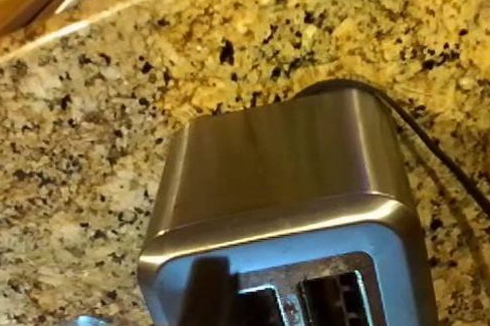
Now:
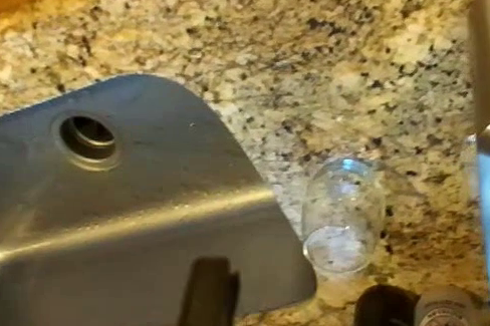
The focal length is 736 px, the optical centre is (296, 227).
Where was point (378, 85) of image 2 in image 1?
[100, 235]
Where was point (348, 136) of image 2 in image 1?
[81, 292]
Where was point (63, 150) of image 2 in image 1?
out of view
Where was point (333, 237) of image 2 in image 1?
out of view
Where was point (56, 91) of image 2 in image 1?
out of view
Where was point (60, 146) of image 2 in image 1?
out of view
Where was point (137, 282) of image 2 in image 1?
out of view
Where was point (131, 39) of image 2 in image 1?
out of view
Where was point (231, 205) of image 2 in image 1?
out of view
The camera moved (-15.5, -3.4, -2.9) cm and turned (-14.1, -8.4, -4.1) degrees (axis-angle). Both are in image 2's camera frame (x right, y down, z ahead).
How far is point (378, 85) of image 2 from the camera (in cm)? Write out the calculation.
In image 1: (100, 235)
Lens distortion: small
With the camera's turn undone = (100, 235) rotated by (14.1, 8.4, 4.1) degrees = (215, 42)
Shift in x = 215 - 378 = -163 px
Pixels from centre = 215 - 296 = -81 px
Depth = (focal length · move right - pixels from centre · move ahead) / shift = (736 · (-15.5) - (-81) · (-2.9)) / (-163) = (-11408 - 234.9) / (-163) = -11642.9 / (-163) = 71.4 cm
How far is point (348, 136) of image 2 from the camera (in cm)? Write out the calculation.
In image 1: (81, 292)
Lens distortion: small
With the camera's turn undone = (81, 292) rotated by (14.1, 8.4, 4.1) degrees = (195, 99)
Shift in x = 195 - 348 = -153 px
Pixels from centre = 195 - 296 = -101 px
Depth = (focal length · move right - pixels from centre · move ahead) / shift = (736 · (-15.5) - (-101) · (-2.9)) / (-153) = (-11408 - 292.9) / (-153) = -11700.9 / (-153) = 76.5 cm
